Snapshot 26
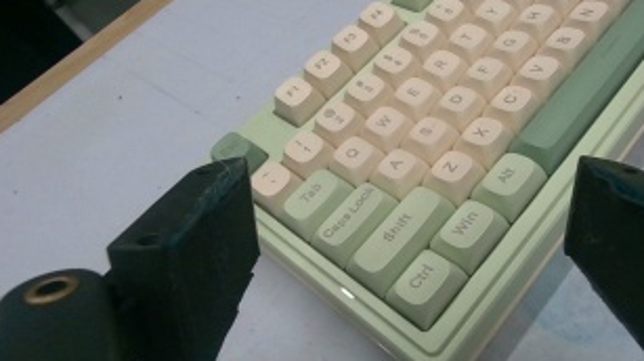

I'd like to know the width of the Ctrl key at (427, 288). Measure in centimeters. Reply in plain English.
The true width of the Ctrl key at (427, 288) is 2 cm.
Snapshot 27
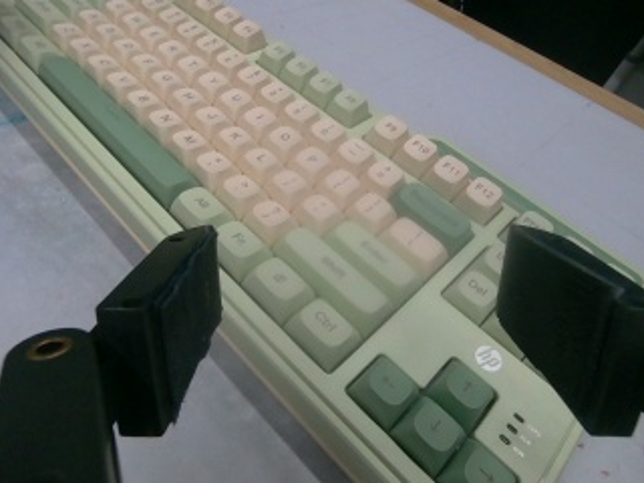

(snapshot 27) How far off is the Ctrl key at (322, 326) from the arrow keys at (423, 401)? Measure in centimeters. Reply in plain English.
Taking depth into account, the arrow keys at (423, 401) and the Ctrl key at (322, 326) are 4 cm apart.
